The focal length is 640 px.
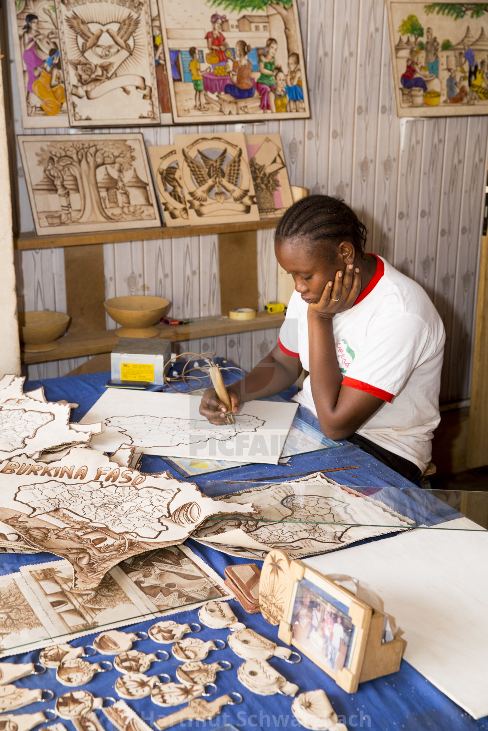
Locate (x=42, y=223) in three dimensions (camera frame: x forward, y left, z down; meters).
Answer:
(2.68, 0.83, -0.59)

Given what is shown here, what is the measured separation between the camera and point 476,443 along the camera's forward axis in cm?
371

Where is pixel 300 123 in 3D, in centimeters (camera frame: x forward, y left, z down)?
(324, -28, -122)

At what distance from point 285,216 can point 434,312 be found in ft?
1.61

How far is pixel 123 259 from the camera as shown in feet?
9.94

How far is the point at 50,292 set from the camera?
291cm

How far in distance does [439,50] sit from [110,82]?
1.84m

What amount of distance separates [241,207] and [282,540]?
6.98 feet

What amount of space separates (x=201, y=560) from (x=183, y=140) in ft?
7.48

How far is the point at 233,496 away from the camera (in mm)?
1332

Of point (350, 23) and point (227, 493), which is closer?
point (227, 493)

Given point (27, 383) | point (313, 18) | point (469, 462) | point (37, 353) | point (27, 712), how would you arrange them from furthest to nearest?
point (469, 462)
point (313, 18)
point (37, 353)
point (27, 383)
point (27, 712)

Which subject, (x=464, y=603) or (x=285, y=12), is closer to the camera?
(x=464, y=603)

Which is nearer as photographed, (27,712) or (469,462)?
(27,712)

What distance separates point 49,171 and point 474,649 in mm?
2426

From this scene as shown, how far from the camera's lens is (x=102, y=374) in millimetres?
2230

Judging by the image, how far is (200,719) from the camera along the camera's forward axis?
0.83m

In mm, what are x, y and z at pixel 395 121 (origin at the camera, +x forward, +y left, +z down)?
(3492, -820, -1325)

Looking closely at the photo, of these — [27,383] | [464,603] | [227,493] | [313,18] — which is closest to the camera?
[464,603]

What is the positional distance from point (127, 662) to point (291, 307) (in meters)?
1.36

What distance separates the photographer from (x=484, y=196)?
351 centimetres

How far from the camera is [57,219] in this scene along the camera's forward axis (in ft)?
8.87

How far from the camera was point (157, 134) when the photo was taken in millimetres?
2939
